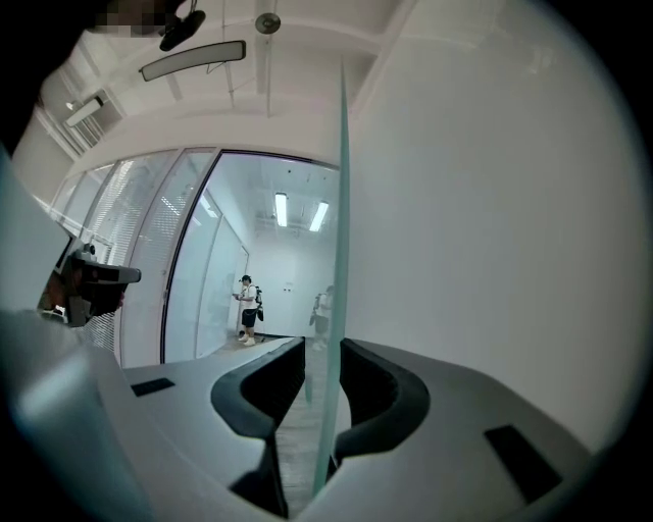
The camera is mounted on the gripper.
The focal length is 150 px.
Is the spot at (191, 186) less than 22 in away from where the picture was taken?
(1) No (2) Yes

1

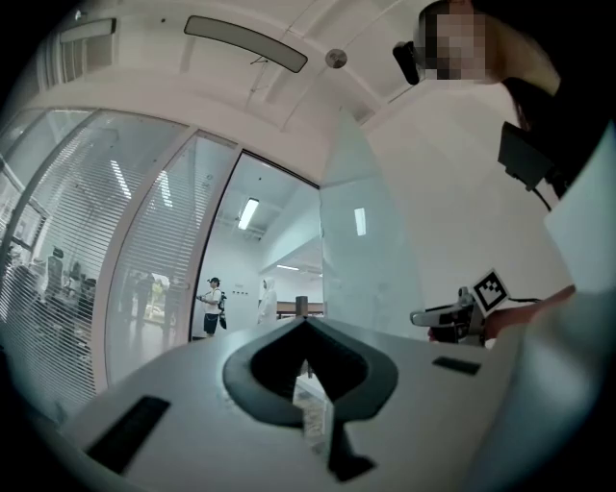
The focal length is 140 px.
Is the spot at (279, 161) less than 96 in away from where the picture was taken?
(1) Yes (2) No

1

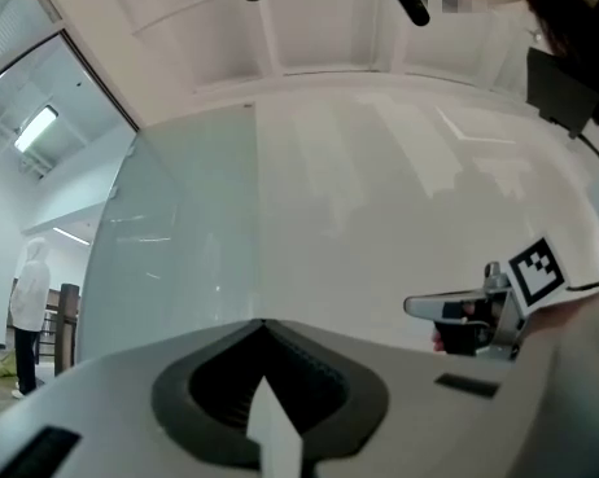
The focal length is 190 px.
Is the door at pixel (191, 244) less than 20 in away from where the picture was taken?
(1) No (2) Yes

1

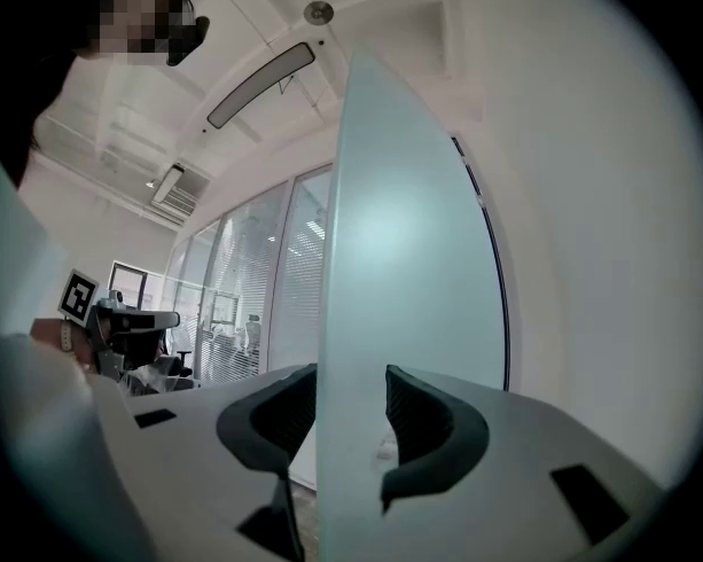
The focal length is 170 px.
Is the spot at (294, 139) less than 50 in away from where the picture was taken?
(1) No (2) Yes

1

